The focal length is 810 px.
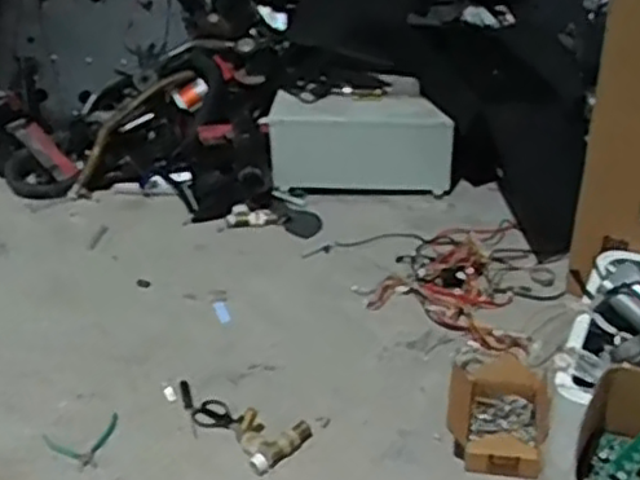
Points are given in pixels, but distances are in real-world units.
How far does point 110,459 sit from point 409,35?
1101 millimetres

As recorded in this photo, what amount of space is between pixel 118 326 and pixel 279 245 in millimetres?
380

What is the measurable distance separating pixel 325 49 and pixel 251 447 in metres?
1.041

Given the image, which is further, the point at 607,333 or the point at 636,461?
the point at 607,333

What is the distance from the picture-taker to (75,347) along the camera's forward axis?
154.3 centimetres

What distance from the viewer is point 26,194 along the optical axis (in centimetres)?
199.8

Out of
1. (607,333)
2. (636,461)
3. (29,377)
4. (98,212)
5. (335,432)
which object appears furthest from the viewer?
(98,212)

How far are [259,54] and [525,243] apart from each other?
851 mm

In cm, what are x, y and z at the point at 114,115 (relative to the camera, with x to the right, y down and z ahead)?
(-51.3, -31.0, 203.1)

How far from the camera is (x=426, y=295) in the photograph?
1.580 metres

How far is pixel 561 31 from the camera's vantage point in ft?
6.522

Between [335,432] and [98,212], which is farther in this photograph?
[98,212]

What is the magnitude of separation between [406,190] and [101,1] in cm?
98.7

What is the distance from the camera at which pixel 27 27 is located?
7.071 ft

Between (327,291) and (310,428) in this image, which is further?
(327,291)

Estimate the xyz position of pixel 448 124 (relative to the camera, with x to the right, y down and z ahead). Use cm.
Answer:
(27.2, -24.4, 172.0)

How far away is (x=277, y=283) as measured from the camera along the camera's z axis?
1647mm

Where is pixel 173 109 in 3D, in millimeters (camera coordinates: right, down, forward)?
(-363, -325, 2022)

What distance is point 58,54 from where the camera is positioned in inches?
84.73

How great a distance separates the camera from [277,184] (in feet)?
6.208

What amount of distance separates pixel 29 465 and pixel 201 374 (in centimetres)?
32.0

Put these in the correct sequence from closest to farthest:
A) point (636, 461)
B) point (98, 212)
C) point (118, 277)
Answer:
point (636, 461)
point (118, 277)
point (98, 212)

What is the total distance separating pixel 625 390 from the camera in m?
1.036
